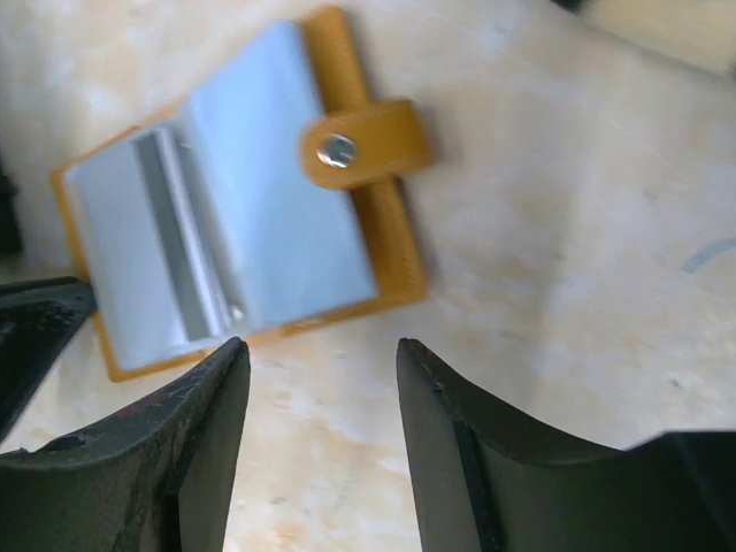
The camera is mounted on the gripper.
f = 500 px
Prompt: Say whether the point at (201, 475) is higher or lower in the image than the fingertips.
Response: lower

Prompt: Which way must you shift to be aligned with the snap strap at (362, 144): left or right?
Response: right

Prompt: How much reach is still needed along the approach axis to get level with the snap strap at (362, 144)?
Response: around 4.7 centimeters

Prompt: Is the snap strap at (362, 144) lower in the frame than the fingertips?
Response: no

